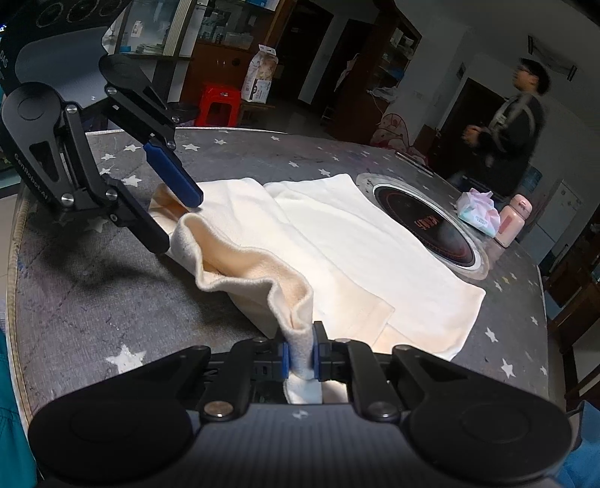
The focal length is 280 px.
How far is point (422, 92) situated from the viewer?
338.3 cm

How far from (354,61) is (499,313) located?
402.6 cm

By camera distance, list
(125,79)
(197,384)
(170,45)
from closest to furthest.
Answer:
(197,384) → (125,79) → (170,45)

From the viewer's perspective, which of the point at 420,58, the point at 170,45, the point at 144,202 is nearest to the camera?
the point at 144,202

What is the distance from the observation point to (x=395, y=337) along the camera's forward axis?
0.211 meters

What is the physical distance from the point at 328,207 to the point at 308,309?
22.6cm

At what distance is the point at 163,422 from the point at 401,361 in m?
0.069

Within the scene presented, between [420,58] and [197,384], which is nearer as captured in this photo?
[197,384]

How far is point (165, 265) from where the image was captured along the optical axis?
19.4cm

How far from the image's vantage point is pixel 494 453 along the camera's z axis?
3.2 cm

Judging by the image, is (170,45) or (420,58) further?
(420,58)

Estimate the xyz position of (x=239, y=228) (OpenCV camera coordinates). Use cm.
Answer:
(-5.1, -2.6, 22.9)

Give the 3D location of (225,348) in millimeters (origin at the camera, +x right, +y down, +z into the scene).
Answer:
(-47, 57, 166)

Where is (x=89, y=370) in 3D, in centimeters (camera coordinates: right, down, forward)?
(-12.0, 6.3, 11.5)

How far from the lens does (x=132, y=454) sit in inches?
1.36

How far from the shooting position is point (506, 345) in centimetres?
28.4

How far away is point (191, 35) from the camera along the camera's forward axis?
1298mm

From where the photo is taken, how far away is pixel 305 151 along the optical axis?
52.2 centimetres

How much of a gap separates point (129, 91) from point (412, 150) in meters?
4.080

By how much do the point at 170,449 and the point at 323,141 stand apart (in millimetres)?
699

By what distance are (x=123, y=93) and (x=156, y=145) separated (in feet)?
0.175

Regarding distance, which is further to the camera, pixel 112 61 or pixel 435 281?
pixel 435 281

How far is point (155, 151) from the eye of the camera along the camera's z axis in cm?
16.3
